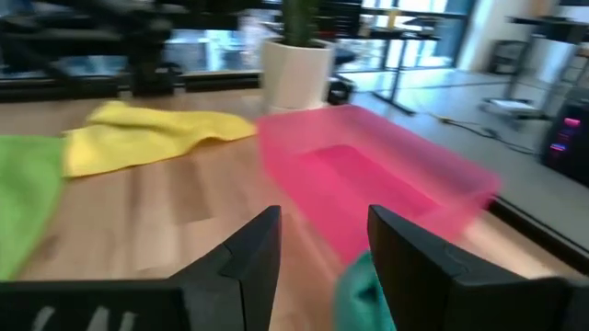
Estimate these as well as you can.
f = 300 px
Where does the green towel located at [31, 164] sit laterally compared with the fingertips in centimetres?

left: 33.5 cm

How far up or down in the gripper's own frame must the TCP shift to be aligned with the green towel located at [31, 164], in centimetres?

down: 6.8 cm

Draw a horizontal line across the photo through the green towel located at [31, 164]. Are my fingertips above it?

no

